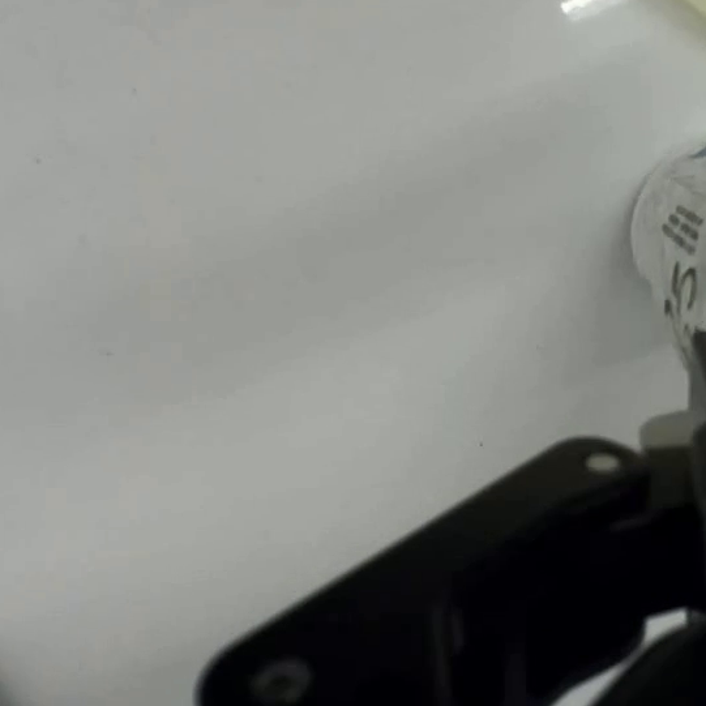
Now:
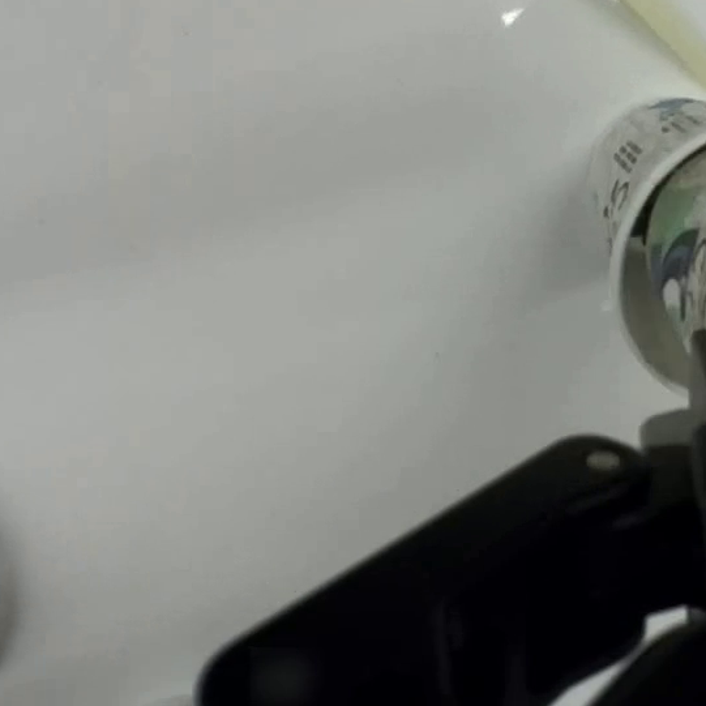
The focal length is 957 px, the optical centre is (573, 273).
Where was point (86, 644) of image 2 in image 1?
out of view
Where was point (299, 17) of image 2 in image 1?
[266, 55]
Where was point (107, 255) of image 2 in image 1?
[72, 362]
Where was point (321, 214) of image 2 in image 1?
[321, 291]
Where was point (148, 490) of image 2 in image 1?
[157, 624]
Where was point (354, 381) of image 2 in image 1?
[383, 483]
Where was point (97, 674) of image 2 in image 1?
out of view
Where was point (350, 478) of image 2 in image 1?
hidden
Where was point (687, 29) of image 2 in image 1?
out of view
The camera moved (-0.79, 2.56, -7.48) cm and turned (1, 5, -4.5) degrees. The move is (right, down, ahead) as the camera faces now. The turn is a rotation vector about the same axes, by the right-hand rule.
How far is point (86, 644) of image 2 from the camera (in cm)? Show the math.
Same point in image 1: out of view, so can't triangulate
Depth ≈ 40.6 cm
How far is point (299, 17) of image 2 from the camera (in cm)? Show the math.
Same point in image 1: (266, 55)
Lens distortion: small
Without the rotation = (266, 55) rotated by (-1, -5, 4.5) degrees = (191, 38)
Shift in x = 191 − 299 = -108 px
Pixels from centre = 191 − 573 = -382 px
Depth = (focal length × move right − pixels from centre × move ahead) / shift = (957 × (-0.79) − (-382) × (-7.48)) / (-108) = (-756.03 − 2857.36) / (-108) = -3613.39 / (-108) = 33.5 cm
